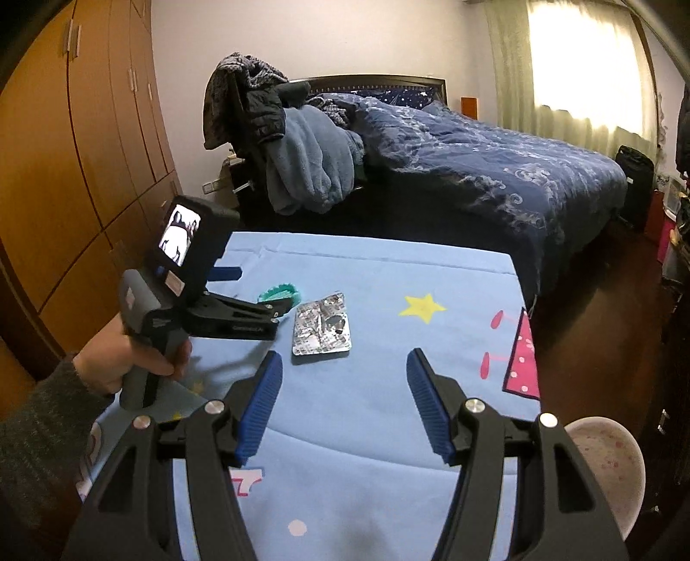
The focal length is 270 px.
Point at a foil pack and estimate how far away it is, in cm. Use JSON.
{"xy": [321, 324], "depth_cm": 27.2}
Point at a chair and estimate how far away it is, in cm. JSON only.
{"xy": [276, 143], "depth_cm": 67.5}
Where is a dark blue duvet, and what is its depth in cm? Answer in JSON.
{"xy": [475, 164], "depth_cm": 56.8}
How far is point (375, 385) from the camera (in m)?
0.217
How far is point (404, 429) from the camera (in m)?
0.180
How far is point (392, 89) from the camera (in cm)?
184.4
